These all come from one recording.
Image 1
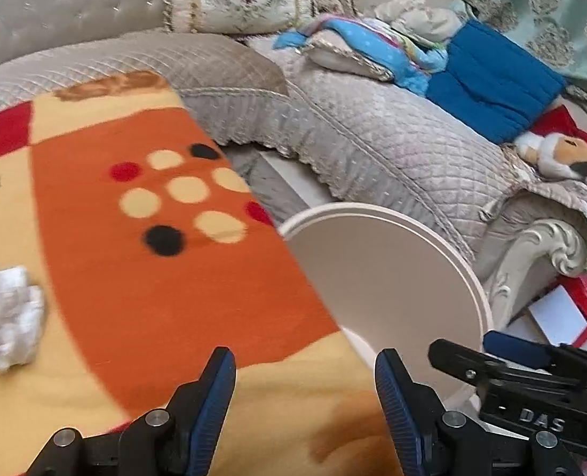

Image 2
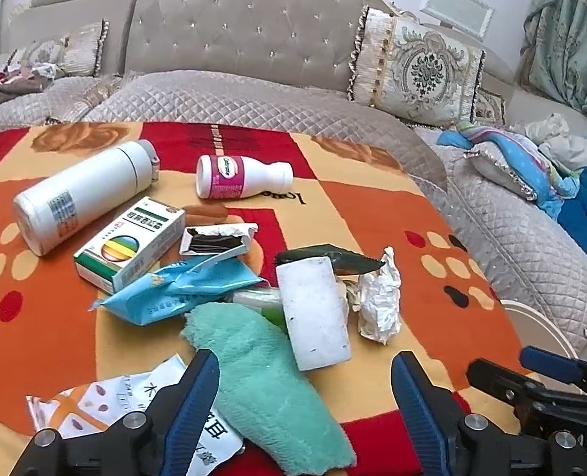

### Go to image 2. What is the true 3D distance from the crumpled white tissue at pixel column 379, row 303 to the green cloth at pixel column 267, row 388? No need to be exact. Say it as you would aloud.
eleven centimetres

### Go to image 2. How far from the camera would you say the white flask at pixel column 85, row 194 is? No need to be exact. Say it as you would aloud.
twenty-six centimetres

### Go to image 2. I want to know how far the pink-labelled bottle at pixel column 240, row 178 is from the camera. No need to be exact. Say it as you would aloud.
thirty-five centimetres

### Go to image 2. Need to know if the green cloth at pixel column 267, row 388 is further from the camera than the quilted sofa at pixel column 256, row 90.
no

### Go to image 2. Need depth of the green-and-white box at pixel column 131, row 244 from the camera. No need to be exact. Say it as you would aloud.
twenty-five centimetres

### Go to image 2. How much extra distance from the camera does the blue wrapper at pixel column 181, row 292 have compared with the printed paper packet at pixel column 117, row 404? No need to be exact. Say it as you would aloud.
six centimetres

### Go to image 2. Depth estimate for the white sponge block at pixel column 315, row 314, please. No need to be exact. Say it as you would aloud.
sixteen centimetres

